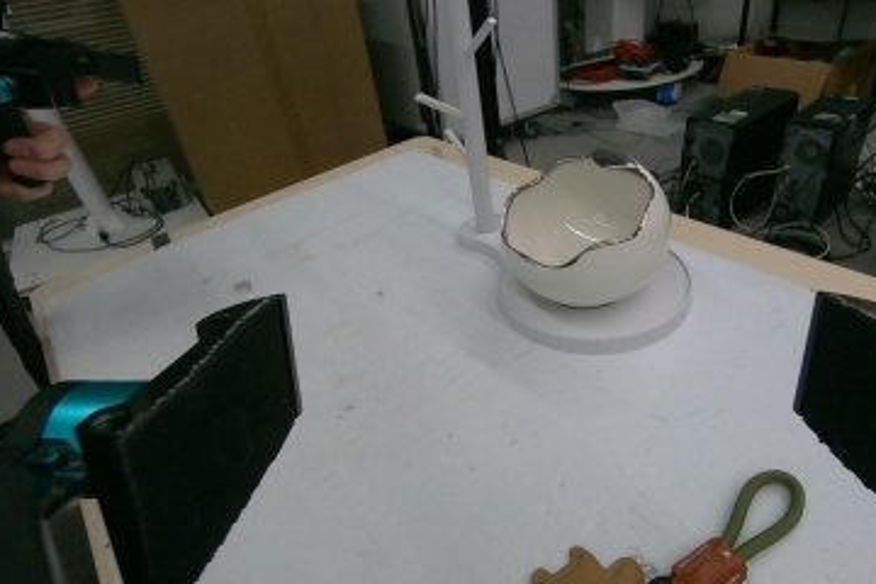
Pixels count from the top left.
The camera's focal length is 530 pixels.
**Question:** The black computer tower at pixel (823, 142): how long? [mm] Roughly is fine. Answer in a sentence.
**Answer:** I'd put the black computer tower at pixel (823, 142) at 415 mm.

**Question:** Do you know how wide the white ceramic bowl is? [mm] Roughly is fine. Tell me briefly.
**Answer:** Something like 130 mm.

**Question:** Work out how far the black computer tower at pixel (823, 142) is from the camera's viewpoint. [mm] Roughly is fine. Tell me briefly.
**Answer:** Somewhere near 1540 mm.

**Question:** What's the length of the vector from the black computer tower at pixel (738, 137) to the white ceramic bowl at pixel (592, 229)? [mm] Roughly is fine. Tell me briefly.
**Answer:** Just about 1351 mm.

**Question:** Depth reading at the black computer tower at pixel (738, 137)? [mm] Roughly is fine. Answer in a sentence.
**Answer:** That's 1571 mm.

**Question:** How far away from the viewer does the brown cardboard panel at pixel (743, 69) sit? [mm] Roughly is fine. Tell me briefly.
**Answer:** About 2433 mm from the camera.

